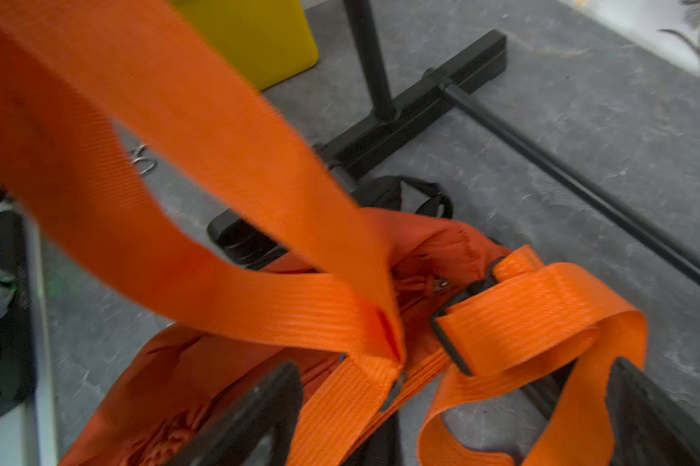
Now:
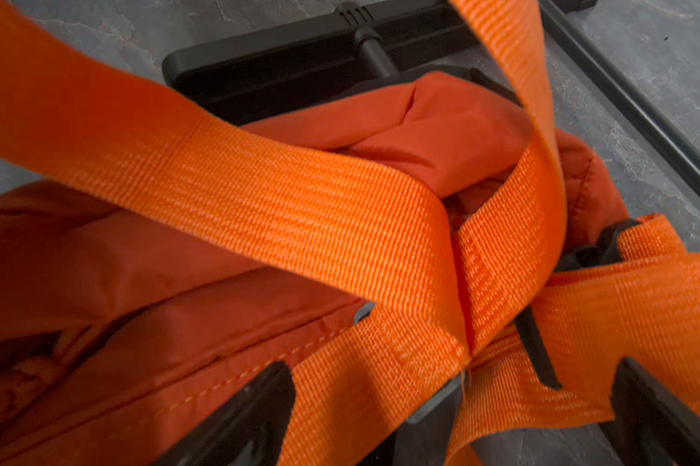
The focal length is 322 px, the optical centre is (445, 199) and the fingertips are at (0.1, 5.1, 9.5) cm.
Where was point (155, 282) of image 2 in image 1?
[230, 370]
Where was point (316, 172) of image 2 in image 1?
[290, 286]
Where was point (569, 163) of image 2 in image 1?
[448, 236]
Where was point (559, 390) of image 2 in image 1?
[472, 376]
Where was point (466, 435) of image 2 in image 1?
[430, 415]
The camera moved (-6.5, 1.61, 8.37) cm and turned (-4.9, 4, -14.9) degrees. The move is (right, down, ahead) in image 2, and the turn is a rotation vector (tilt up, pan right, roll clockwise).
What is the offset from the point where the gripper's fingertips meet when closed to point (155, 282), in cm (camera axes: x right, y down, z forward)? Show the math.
In image 1: (230, 370)
Lens distortion: small, but non-square pixels can throw off triangulation
Depth ≈ 11.3 cm
Right of the camera ≈ -10.3 cm
Down from the camera ≈ 2.7 cm
Offset = (right, down, depth) - fingertips = (-10.3, 2.7, 11.3) - (0.1, 5.1, 9.5) = (-10.4, -2.4, 1.8) cm
Between the fingers? no
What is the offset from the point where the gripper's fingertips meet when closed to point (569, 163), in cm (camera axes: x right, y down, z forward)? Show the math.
In image 1: (448, 236)
Lens distortion: small
Corrected for the turn = (448, 236) rotated by (4.9, -4, 14.9) degrees = (420, 205)
Disparity in x = 420 - 569 = -149 px
Pixels from centre = 420 - 445 = -25 px
Depth = (focal length × move right - pixels from centre × move ahead) / disparity = (322 × (-6.5) - (-25) × 8.37) / (-149) = (-2093 - (-209.25)) / (-149) = -1883.75 / (-149) = 12.6 cm
Right of the camera = (x - centre x) × depth / focal length = (569 - 445) × 12.6 / 322 = 4.9 cm
Down from the camera = (y - centre y) × depth / focal length = (163 - 199) × 12.6 / 322 = -1.4 cm
Offset = (right, down, depth) - fingertips = (4.9, -1.4, 12.6) - (0.1, 5.1, 9.5) = (4.8, -6.5, 3.1) cm
Between the fingers? no
